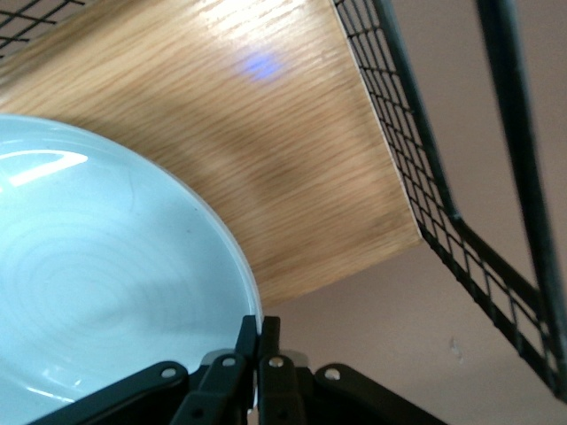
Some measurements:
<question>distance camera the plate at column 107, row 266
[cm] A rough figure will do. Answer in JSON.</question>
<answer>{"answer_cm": 16}</answer>
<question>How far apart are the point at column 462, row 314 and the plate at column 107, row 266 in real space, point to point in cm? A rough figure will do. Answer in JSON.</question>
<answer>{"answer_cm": 38}</answer>
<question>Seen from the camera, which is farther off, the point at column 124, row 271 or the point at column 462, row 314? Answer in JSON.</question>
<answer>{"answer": "point at column 462, row 314"}</answer>
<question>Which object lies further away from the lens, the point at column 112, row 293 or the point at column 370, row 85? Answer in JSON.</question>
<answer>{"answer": "point at column 370, row 85"}</answer>
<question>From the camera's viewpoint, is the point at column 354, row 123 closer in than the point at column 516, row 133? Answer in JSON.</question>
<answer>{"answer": true}</answer>
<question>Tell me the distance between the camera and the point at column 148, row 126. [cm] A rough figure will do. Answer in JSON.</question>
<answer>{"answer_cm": 14}</answer>
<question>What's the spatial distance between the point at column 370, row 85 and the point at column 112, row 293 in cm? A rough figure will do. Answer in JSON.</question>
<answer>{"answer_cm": 25}</answer>
